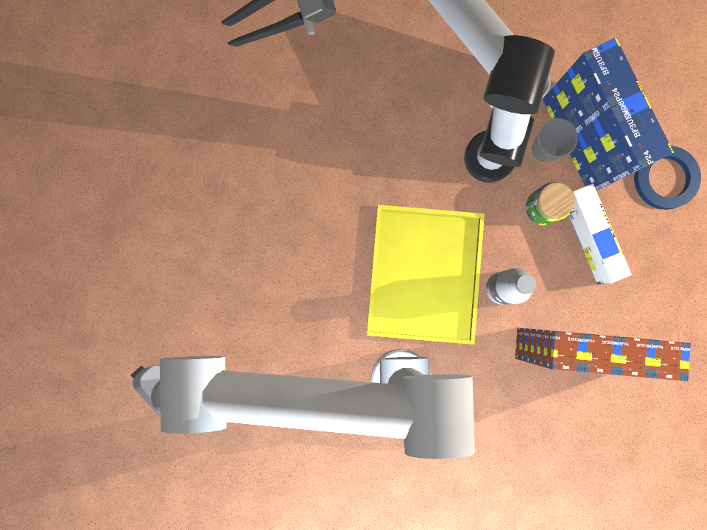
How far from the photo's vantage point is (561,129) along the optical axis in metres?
1.56

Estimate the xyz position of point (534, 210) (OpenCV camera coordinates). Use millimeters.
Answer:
(318, -95, 1552)

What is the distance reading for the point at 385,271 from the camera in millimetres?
1612

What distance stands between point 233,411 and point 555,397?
74.6 centimetres

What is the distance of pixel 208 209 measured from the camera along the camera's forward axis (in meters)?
1.62

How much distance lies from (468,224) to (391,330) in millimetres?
240

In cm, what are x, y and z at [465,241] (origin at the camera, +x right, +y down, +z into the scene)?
(20.4, -4.4, 161.4)

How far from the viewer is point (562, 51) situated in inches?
64.41

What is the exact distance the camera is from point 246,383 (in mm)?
1067

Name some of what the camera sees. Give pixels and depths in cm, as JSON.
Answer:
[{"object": "jar", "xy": [550, 203], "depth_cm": 151.2}, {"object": "tray", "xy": [426, 274], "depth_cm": 161.1}]

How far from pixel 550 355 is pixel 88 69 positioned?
0.98 metres

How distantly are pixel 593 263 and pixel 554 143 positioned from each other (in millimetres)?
233

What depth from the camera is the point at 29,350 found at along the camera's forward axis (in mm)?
1608

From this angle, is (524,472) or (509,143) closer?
(509,143)

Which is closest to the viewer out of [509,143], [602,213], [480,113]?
[509,143]

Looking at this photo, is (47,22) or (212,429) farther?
(47,22)

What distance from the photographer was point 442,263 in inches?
63.48

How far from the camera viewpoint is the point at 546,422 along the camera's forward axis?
5.248 ft
